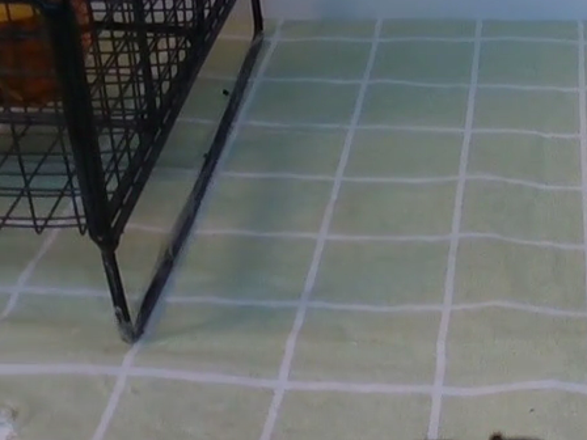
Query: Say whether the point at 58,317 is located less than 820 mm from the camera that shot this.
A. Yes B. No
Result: A.
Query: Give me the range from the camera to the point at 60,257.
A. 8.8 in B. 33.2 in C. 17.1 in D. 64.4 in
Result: C.
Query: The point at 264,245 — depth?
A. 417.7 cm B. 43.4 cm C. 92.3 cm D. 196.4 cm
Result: B.
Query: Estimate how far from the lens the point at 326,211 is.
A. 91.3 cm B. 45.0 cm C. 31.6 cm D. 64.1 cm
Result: B.
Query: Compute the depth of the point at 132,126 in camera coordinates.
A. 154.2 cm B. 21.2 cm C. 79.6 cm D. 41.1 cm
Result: D.
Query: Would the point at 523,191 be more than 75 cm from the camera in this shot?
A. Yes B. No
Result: B.
